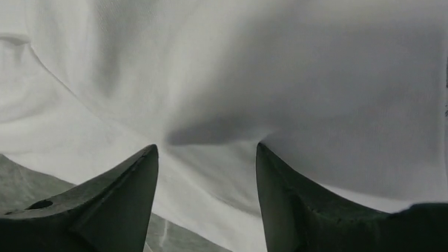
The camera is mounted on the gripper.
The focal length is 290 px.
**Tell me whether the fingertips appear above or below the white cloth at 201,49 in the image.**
Below.

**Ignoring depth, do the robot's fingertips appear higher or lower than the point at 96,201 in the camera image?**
Higher.

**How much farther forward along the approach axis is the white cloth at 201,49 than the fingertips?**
0.7 in.

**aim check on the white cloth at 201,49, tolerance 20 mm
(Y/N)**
N.

